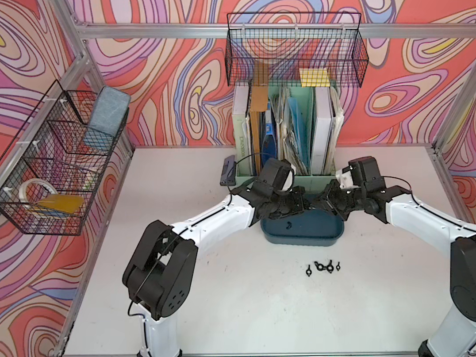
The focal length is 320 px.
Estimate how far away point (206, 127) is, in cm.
119.6
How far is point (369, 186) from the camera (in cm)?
73.3
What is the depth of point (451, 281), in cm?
52.2
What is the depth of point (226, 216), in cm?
59.7
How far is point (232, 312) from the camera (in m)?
0.859
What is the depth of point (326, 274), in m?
0.913
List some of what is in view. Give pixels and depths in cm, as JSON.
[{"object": "white binder", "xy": [322, 117], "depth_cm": 93.7}]
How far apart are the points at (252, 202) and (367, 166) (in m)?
0.276
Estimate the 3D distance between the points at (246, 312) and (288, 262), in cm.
17.8
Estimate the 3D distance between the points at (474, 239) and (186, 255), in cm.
44.8
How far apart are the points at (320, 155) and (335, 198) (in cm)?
25.9
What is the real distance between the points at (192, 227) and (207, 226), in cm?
2.7
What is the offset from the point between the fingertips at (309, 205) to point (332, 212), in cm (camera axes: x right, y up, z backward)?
5.6, -1.2, 5.3
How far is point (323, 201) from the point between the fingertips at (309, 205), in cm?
9.1
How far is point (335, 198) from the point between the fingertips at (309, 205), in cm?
10.3
